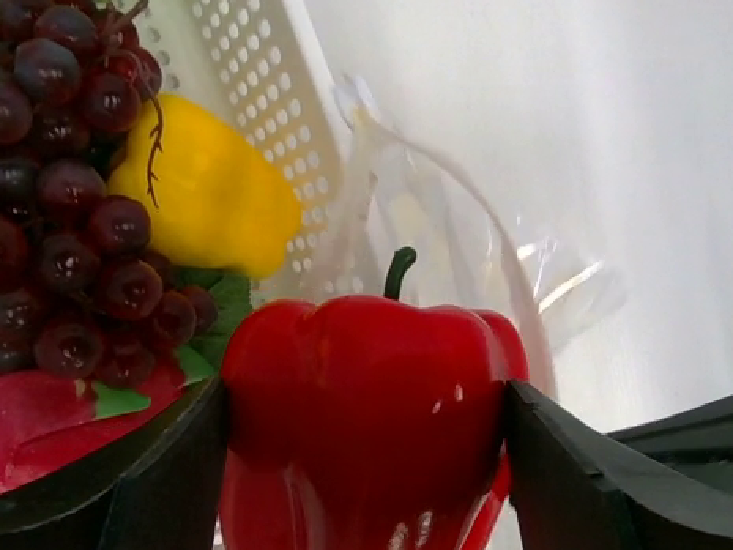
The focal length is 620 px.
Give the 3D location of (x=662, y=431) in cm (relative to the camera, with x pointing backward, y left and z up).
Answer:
(-15.4, -7.6, -4.0)

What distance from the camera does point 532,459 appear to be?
0.12 meters

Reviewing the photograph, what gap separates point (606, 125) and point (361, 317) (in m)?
0.37

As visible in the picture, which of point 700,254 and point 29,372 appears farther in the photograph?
point 700,254

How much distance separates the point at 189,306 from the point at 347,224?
81 millimetres

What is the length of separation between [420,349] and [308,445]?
0.03 metres

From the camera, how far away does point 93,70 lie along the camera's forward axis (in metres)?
0.21

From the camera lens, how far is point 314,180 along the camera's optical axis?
27.8 cm

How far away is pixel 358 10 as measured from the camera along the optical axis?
365 mm

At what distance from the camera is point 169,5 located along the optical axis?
312 mm

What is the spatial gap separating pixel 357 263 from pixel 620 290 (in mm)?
244

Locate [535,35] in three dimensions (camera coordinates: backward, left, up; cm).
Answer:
(-41.8, -11.3, 16.0)

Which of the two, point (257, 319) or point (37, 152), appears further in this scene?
point (37, 152)

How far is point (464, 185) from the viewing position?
37.9 cm

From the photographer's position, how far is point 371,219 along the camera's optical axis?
0.857 ft

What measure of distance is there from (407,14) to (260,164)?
0.560 ft

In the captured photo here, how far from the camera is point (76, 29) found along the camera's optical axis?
212mm

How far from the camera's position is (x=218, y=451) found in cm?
12.9

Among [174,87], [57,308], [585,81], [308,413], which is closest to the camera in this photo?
[308,413]

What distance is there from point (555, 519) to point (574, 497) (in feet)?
0.04

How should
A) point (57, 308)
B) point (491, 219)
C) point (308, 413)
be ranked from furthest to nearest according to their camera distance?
point (491, 219), point (57, 308), point (308, 413)

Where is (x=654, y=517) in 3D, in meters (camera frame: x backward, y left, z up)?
(-0.068, -0.033, -0.028)
